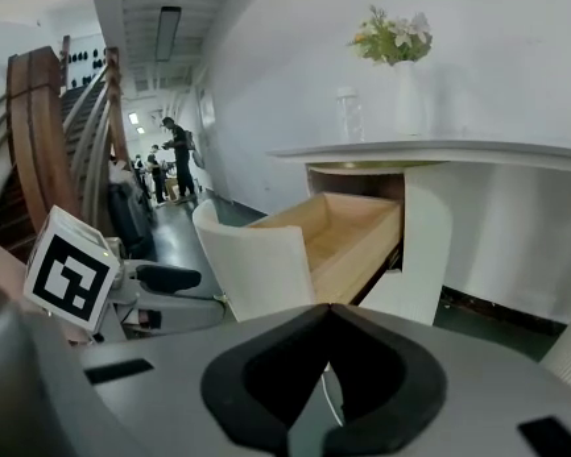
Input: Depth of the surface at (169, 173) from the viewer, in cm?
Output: Its depth is about 502.5 centimeters.
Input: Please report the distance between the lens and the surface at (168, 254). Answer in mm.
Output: About 1993 millimeters.
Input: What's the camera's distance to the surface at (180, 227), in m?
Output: The surface at (180, 227) sits about 2.621 meters away.
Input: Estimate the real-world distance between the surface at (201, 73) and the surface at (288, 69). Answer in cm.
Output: Best guess: 261.8 centimeters.
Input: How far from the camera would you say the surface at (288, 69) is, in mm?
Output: It's 1105 millimeters away.
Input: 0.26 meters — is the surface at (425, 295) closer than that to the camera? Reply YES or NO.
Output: NO
